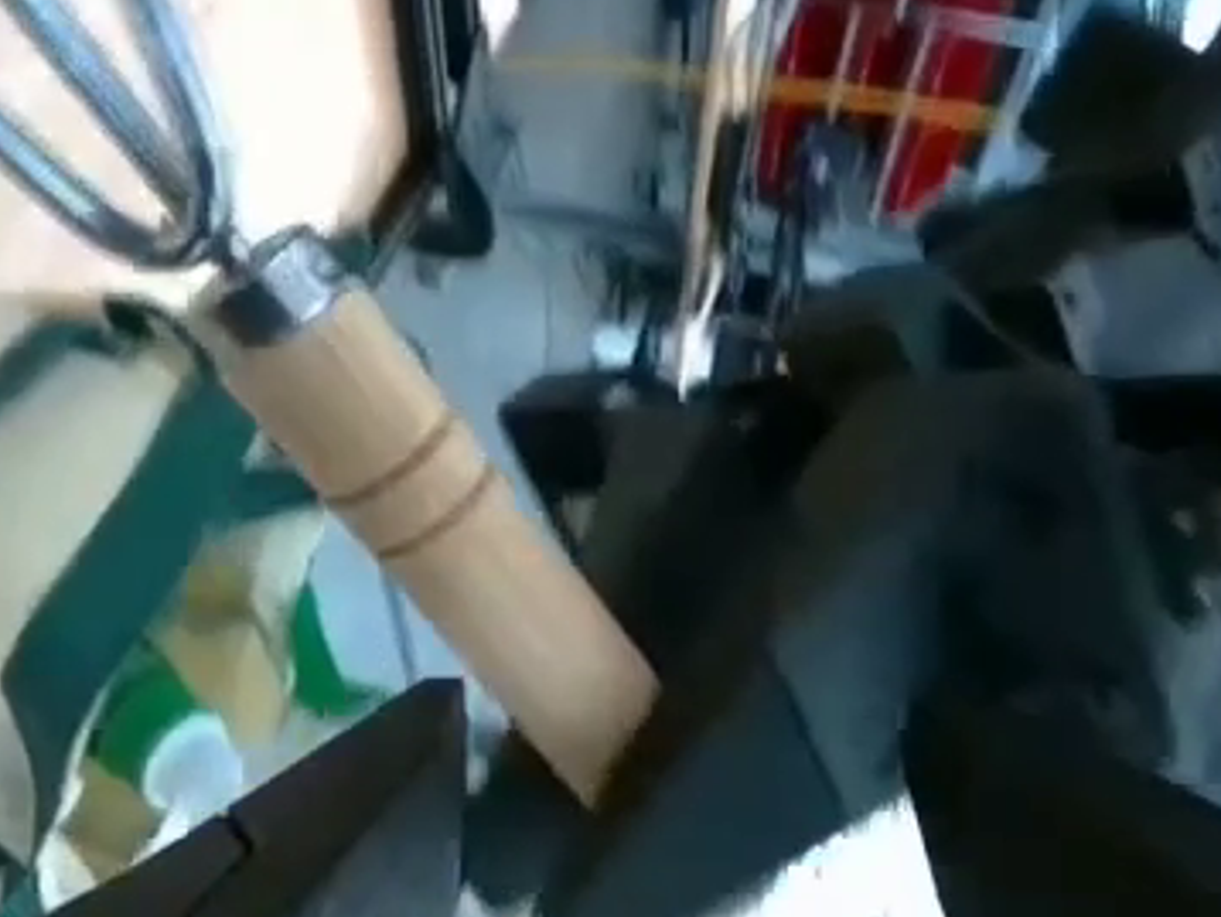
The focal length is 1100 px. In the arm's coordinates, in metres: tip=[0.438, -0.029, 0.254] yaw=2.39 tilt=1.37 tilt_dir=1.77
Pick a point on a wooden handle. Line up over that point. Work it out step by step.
Wooden handle: pixel (346, 403)
Going straight down, the gripper lands at: (529, 680)
Gap right in the image: about 0.011 m, ignoring height (the point only appears left of the landing spot because of the viewpoint)
Gap up in the image: about 0.024 m
Image right, in the arm's axes = (cos(yaw), sin(yaw)) = (cos(2.39), sin(2.39)) = (-0.731, 0.683)
Image up, in the arm's axes = (-sin(yaw), cos(yaw)) = (-0.683, -0.731)
Move = gap right * image right + gap up * image up = 0.011 * (-0.731, 0.683) + 0.024 * (-0.683, -0.731) = (-0.024, -0.010) m
Target = tip + move = (0.438, -0.029) + (-0.024, -0.010) = (0.414, -0.039) m
Distance to move = sqrt((-0.024)^2 + (-0.010)^2) = 0.026 m
Already lined up (within 0.02 m)? 0.026 >= 0.02, so no
